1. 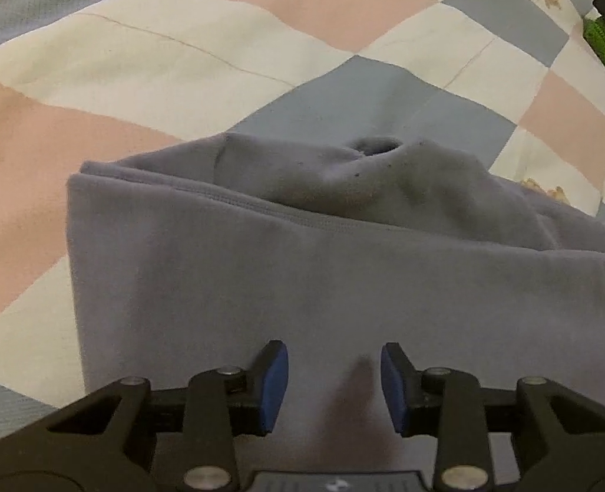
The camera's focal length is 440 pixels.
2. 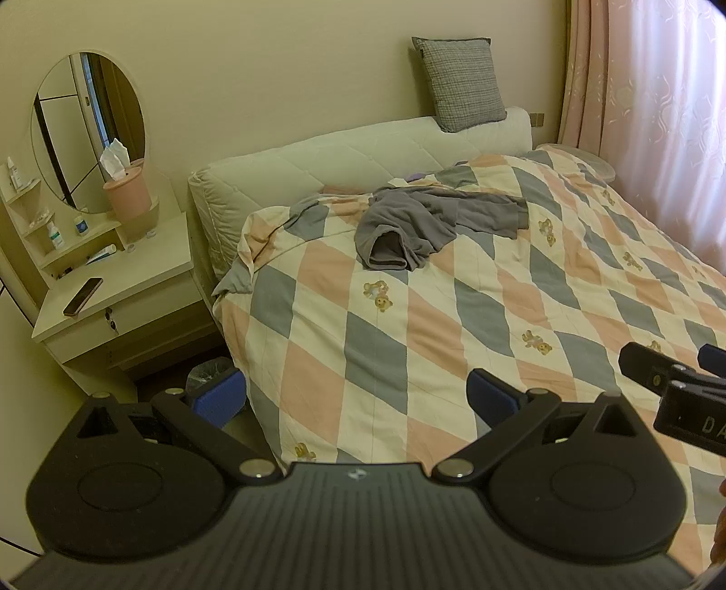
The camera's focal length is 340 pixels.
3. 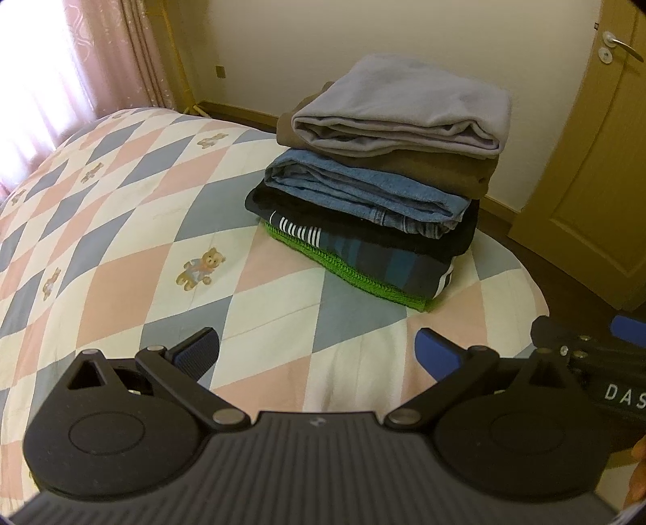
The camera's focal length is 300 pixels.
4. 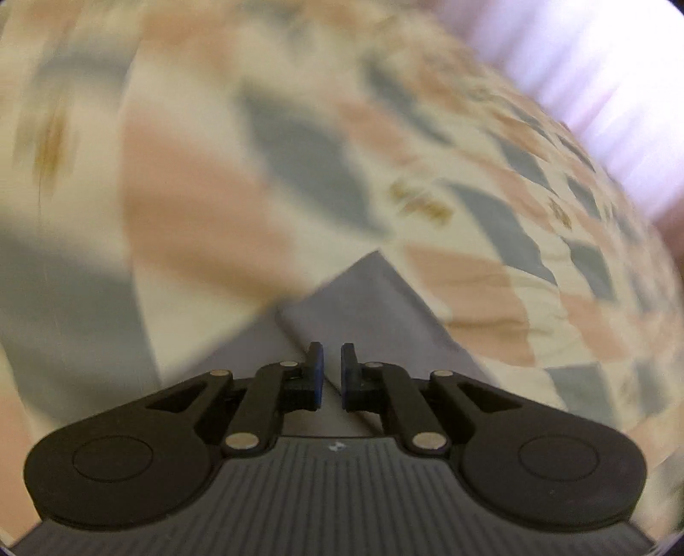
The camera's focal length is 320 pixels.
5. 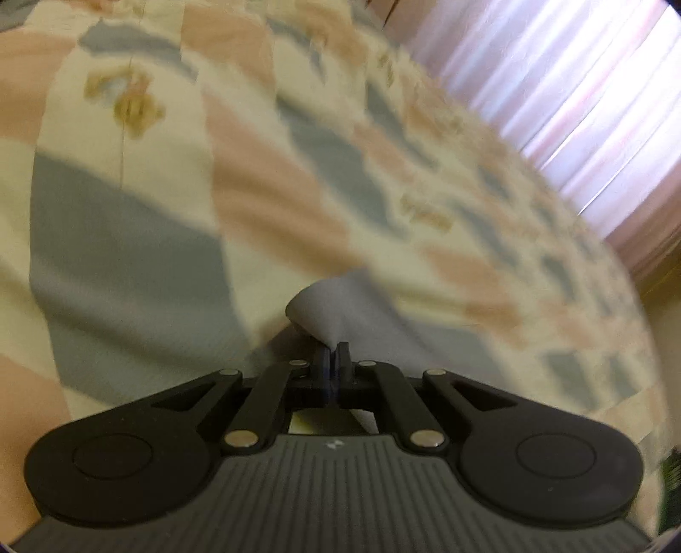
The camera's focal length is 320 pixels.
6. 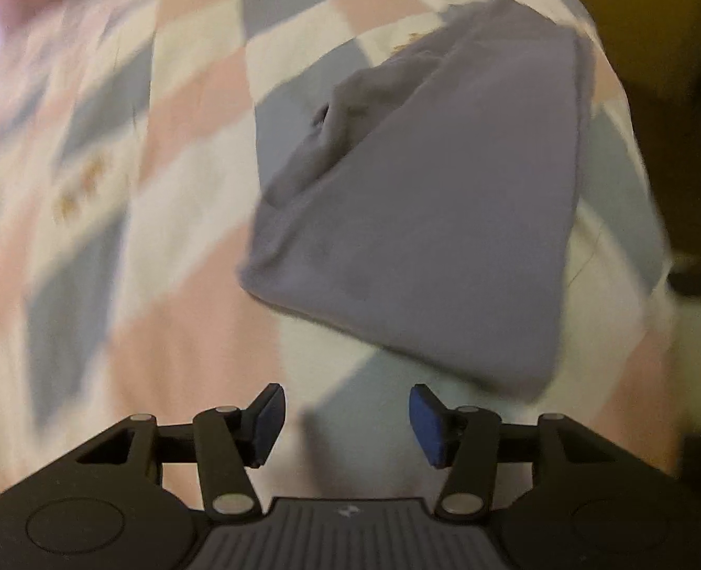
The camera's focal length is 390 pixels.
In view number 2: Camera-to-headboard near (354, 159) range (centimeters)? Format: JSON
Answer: {"result_cm": 107.0}
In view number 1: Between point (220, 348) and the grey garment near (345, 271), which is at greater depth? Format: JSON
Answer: {"result": "grey garment near (345, 271)"}
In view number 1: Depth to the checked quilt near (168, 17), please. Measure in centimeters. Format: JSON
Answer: {"result_cm": 21.3}
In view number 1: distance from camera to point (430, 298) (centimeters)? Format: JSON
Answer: {"result_cm": 19.0}
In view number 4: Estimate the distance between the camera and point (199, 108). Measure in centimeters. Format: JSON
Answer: {"result_cm": 23.9}
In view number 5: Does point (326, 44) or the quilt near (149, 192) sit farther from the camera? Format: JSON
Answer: {"result": "point (326, 44)"}
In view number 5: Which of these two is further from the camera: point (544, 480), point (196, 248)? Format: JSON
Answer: {"result": "point (196, 248)"}
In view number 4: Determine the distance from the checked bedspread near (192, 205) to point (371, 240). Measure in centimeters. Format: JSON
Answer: {"result_cm": 16.2}
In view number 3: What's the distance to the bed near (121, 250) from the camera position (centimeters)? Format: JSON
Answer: {"result_cm": 41.3}
